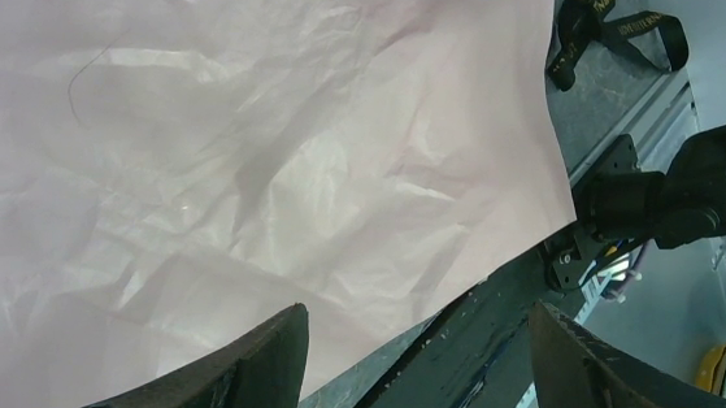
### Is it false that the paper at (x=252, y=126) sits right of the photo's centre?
yes

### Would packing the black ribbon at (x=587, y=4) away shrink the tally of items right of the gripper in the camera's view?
yes

